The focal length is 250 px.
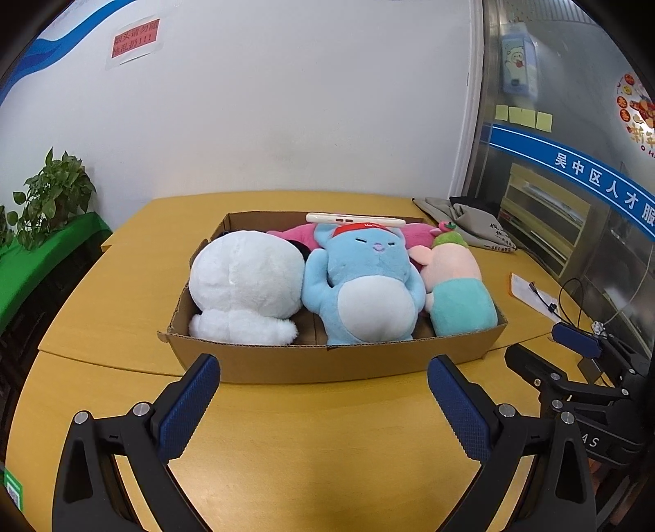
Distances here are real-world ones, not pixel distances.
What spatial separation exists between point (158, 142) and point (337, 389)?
1004 millimetres

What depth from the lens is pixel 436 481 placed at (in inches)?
7.70

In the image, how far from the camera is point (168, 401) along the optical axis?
0.071 meters

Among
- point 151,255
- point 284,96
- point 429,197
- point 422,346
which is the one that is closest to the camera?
point 422,346

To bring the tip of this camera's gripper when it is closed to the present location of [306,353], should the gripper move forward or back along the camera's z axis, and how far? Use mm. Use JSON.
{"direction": "forward", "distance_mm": 118}

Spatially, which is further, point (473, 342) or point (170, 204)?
point (170, 204)

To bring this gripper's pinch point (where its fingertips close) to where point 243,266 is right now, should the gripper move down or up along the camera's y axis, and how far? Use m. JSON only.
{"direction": "up", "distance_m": 0.052}

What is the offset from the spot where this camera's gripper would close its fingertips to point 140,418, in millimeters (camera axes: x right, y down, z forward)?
(-63, 12, -71)

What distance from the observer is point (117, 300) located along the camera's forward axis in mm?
363

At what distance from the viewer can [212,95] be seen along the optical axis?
0.643m

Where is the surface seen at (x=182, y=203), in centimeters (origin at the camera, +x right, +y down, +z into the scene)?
(-50.6, -27.7, 77.0)

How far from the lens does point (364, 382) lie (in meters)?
0.307

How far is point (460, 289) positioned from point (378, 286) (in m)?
0.125

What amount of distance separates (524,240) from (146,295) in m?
1.178

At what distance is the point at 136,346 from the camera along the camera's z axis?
296 millimetres

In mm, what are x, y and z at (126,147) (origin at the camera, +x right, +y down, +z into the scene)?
(-782, -530, 658)

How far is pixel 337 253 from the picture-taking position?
319mm

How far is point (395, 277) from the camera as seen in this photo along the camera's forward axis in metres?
0.309

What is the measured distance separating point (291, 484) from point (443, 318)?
283 millimetres

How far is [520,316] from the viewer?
0.431m

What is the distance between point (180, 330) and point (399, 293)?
27.2 cm

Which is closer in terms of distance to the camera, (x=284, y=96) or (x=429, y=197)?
(x=284, y=96)

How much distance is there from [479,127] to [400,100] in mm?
396

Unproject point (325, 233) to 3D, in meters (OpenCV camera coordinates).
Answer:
(0.001, -0.068, 0.359)

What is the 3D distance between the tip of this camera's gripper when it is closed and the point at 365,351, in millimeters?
143

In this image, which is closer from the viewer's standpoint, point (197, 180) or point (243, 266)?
point (243, 266)

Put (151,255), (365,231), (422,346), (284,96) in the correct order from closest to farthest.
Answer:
(422,346) → (365,231) → (151,255) → (284,96)
